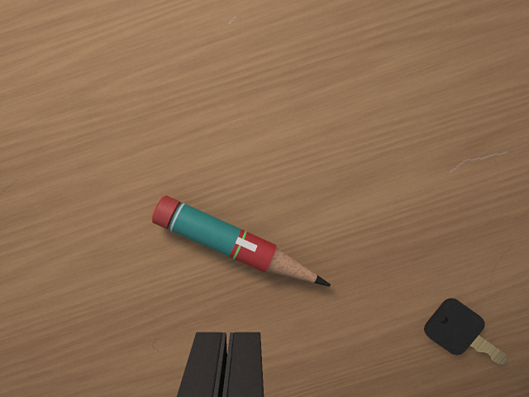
(1) How far forward must the end effector still travel before its fingertips draw even with the key? Report lengths in inches. Tell me briefly.
Solution: 3.1 inches or so.
(2) What advance is still needed to bring the fingertips level with the marker? Report lengths in inches. Tell me briefly.
Solution: 3.2 inches from the fingertips.
(3) how much left or right till im lined up with the key
Report lengths in inches. Tell me briefly.
Solution: 4.5 inches to the right, roughly.
